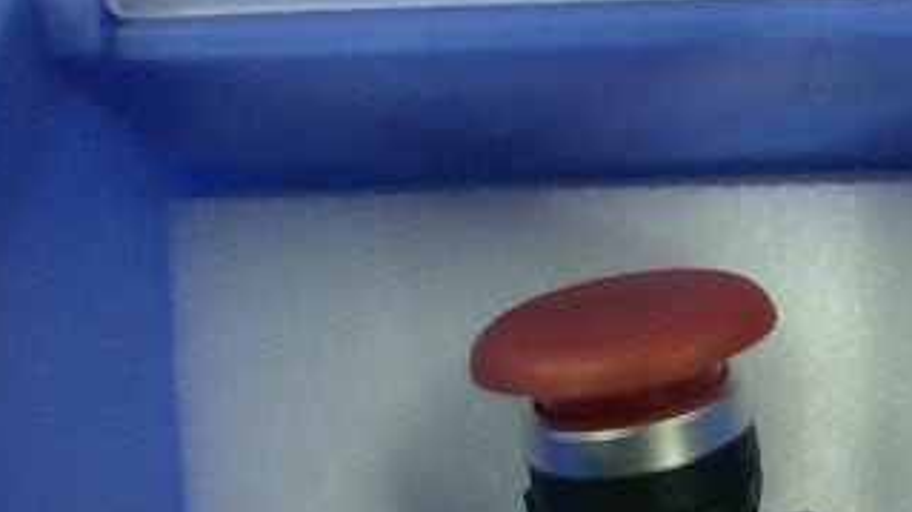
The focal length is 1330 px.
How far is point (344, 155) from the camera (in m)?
0.178
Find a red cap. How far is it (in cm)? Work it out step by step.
Position in the image: (627, 347)
Opposite edges: (476, 378), (774, 324)
Span in pixels = √((774 − 476)² + (378 − 324)²) = 303 px
True span ≈ 3.7 cm
Distance from the camera = focal length × true span ÷ span in pixels = 1330 × 3.7 ÷ 303 = 16.2 cm
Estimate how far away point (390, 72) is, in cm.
15.6
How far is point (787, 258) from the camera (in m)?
0.189
